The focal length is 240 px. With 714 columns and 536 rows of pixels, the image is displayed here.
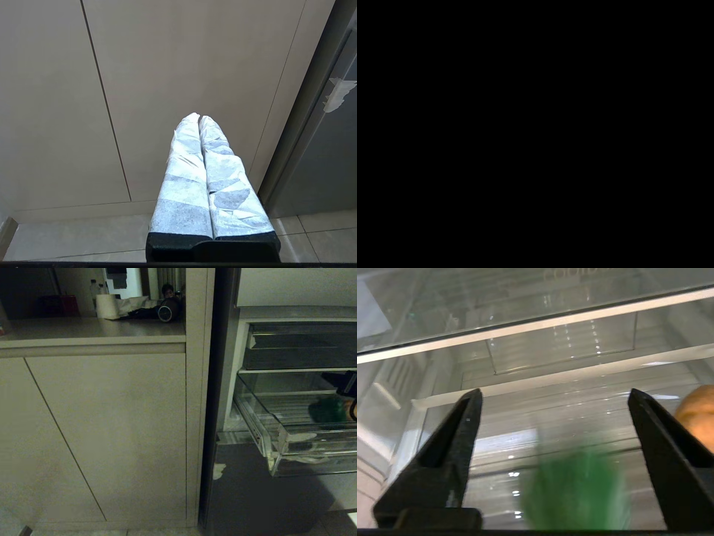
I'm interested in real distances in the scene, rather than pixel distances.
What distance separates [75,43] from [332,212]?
47.28 inches

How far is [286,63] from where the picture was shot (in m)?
0.62

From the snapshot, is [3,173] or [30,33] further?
[3,173]

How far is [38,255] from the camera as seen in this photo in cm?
96.5

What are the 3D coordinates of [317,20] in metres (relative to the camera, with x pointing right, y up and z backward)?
(0.316, 0.259, -0.551)

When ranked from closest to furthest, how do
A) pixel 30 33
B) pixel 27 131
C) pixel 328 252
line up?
pixel 30 33
pixel 27 131
pixel 328 252

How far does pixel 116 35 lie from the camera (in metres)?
0.52

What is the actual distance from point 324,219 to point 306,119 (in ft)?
1.98

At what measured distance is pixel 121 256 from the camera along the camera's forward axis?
957 mm

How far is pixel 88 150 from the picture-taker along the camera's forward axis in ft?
2.48

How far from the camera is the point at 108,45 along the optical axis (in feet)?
1.74

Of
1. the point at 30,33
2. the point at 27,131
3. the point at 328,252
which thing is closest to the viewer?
the point at 30,33

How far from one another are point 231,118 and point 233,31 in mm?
263

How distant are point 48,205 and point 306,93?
1004mm

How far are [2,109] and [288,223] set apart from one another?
44.28 inches

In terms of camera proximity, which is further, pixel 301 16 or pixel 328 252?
pixel 328 252

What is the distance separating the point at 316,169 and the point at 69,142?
80.8 cm

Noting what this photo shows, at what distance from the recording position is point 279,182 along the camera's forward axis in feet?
3.01

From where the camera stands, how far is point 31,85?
576mm

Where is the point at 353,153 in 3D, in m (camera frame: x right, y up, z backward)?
(0.563, -0.063, -0.774)

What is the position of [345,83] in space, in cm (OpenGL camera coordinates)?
(39.5, 11.8, -57.0)

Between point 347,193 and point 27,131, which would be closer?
point 27,131

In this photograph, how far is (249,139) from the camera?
0.81 metres
